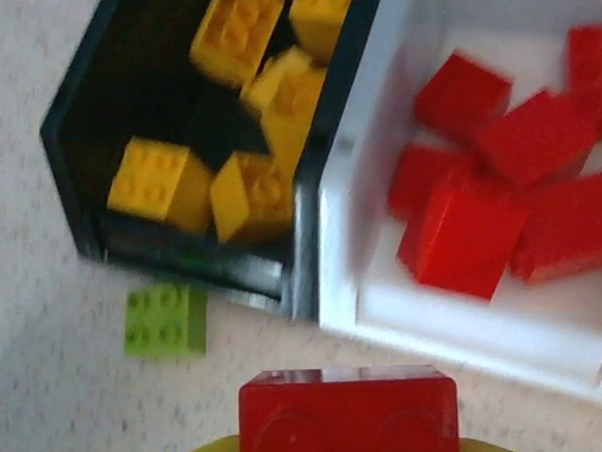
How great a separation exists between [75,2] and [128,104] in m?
0.154

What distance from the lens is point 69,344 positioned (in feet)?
0.930

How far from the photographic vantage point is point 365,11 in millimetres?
207

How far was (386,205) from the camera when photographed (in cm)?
23.9

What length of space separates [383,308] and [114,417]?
0.146m

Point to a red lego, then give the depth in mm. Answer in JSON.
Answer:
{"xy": [348, 449], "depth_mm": 71}

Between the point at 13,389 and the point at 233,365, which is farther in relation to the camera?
the point at 13,389

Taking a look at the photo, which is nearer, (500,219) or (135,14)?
(500,219)

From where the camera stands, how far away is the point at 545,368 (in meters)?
0.186

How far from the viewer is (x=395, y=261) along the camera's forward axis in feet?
0.797

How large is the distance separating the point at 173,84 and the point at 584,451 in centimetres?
25.1

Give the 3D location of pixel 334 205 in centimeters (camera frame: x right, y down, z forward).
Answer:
(1.2, -0.7, 18.8)

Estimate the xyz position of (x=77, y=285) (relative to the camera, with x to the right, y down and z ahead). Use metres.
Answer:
(-0.116, 0.032, 0.295)

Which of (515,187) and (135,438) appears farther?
(135,438)

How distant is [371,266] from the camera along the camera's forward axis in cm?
23.6

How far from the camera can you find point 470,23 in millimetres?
274

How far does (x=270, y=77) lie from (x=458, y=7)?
98 mm

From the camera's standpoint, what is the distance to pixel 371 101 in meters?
0.193
